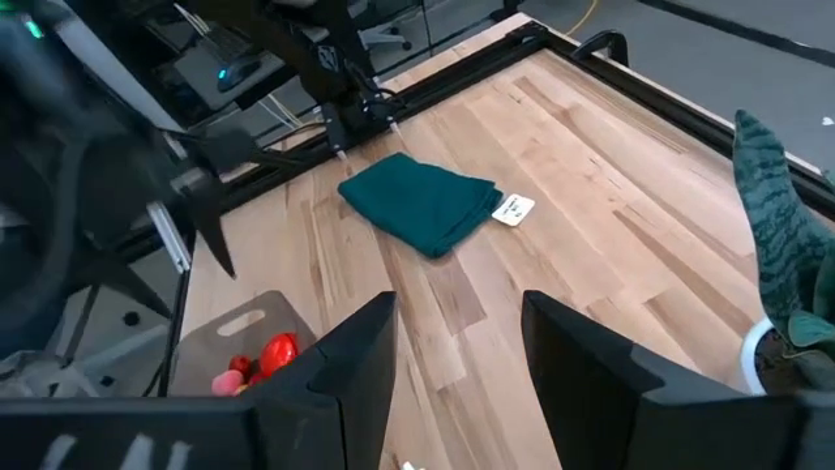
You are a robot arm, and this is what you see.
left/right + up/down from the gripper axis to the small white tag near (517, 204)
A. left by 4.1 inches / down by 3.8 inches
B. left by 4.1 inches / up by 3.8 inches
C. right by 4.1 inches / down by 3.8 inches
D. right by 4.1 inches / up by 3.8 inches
C
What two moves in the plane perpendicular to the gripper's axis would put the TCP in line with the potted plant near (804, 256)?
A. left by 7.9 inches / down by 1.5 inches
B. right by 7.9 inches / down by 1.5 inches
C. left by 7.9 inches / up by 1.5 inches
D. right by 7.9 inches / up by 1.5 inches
B
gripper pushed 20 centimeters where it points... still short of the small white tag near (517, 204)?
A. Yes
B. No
A
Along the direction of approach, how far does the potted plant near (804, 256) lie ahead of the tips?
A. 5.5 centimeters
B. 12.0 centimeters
B
